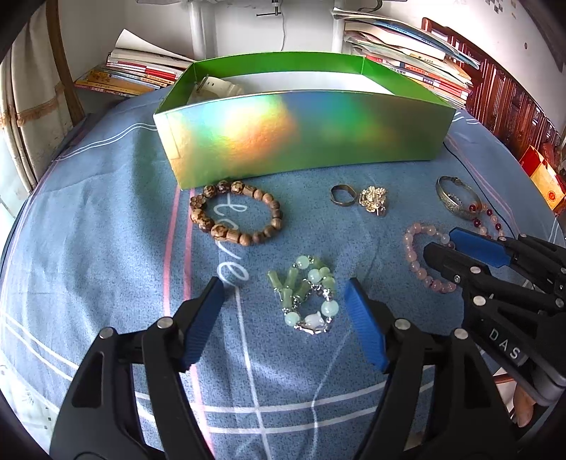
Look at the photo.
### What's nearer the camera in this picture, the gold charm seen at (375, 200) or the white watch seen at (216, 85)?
gold charm

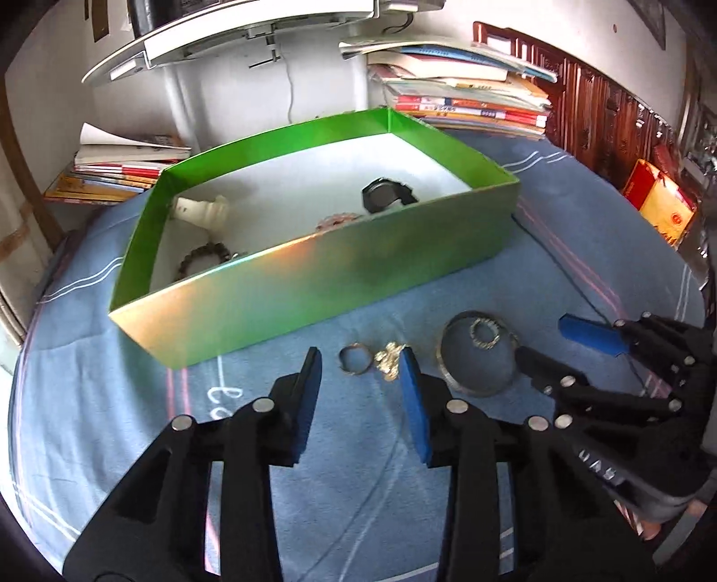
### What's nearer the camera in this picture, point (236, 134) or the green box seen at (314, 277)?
green box seen at (314, 277)

